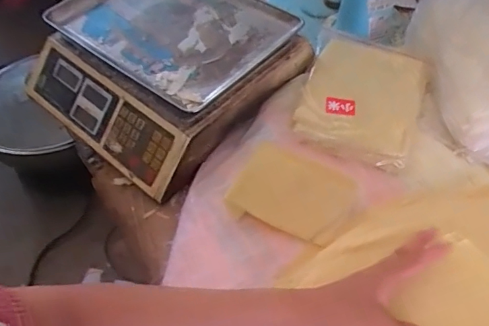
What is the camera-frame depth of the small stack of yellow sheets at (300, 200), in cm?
57.3
